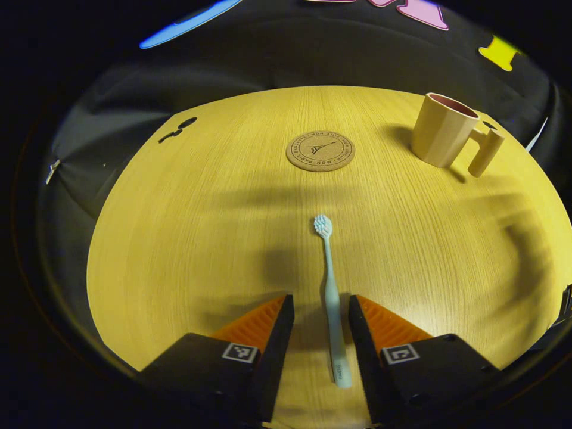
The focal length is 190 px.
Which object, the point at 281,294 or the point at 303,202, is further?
the point at 303,202

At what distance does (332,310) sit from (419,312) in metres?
0.082

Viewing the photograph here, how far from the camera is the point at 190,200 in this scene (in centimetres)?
23.6

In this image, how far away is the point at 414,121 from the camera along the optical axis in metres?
0.268

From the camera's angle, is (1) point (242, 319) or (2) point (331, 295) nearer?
(1) point (242, 319)

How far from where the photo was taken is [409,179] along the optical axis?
0.198m

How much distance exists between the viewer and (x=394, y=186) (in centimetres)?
19.6

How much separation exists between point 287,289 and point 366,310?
7.3 cm

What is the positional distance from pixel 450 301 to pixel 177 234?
31.3cm

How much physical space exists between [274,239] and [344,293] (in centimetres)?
8.7

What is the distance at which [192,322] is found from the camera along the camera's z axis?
150 mm

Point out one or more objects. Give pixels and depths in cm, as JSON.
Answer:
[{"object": "desktop", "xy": [180, 238], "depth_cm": 20.6}, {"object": "toothbrush", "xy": [330, 298], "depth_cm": 13.9}]

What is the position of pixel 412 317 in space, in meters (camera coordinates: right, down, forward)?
(0.105, 0.104, 0.116)

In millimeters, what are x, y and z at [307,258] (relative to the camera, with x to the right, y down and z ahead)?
(19, 46, 170)

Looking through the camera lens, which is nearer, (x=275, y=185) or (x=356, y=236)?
(x=356, y=236)

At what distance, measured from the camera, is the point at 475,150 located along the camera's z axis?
207 mm

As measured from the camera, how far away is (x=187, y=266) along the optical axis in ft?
0.608

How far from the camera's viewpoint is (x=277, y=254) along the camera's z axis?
17.7cm
